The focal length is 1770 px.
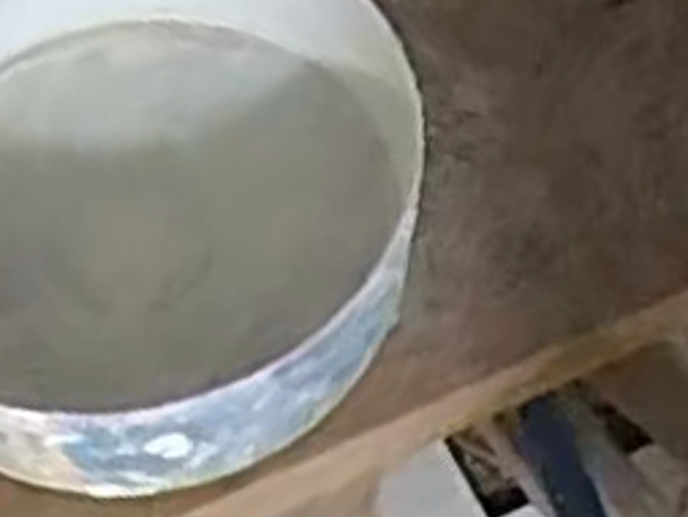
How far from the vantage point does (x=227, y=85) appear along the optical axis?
58.6cm

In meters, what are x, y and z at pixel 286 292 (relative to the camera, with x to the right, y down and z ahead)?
(-0.018, 0.010, 0.552)

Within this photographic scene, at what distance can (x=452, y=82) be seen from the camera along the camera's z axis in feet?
1.907

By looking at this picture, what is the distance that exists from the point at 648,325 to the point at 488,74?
9.9 cm

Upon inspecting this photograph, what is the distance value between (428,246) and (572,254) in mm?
45

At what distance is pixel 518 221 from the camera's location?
0.563 m

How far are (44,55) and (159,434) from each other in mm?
159

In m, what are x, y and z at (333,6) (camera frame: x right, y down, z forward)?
(-0.003, -0.078, 0.549)

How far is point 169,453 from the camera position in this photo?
1.616ft

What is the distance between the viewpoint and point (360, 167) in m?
0.569

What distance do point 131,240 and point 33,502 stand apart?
8.6cm

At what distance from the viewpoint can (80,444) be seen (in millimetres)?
483

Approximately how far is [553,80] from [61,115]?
0.533 ft

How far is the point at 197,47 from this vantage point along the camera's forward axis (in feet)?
1.942

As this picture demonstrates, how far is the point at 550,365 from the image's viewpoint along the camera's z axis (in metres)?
0.538

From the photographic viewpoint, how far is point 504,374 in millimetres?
533

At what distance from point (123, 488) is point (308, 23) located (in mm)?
158

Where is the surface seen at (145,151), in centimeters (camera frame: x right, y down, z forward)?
(-6.5, -3.5, 58.1)
